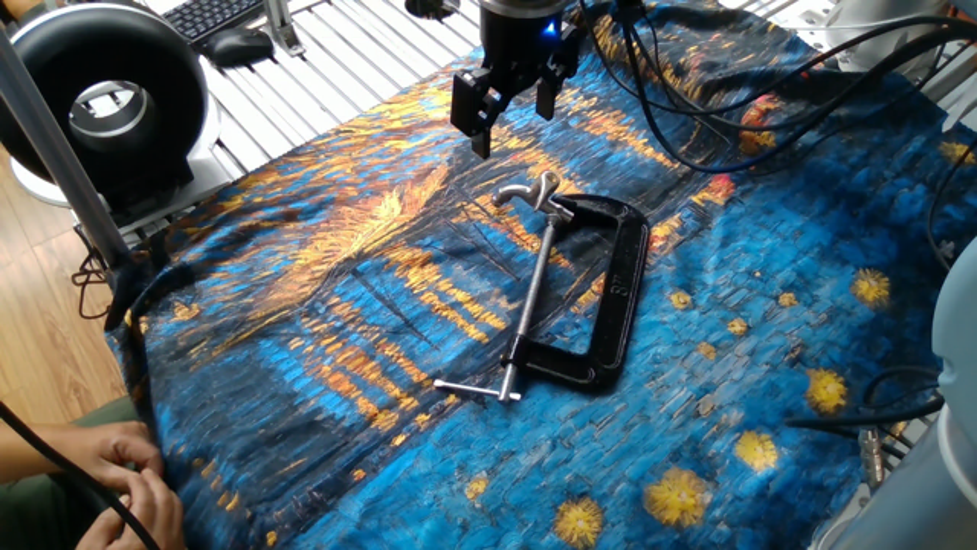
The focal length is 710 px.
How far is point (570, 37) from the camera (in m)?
0.693
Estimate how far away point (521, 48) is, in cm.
62.9
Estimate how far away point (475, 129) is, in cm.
69.1
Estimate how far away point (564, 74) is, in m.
0.733
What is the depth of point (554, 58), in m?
0.732
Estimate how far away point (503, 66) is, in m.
0.654
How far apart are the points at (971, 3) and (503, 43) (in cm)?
36.4
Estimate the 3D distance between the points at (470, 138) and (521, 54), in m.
0.110
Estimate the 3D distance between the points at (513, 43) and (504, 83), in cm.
5.1
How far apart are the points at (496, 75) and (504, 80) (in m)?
0.013
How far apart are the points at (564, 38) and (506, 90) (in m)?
0.088
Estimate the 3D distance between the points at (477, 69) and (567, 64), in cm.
11.7
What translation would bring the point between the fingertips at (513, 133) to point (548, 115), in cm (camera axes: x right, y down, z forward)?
3.8, -2.1, 0.8
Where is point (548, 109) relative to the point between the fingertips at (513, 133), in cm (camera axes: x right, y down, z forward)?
3.8, -2.7, 0.3
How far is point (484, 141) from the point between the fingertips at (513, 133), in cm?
5.5
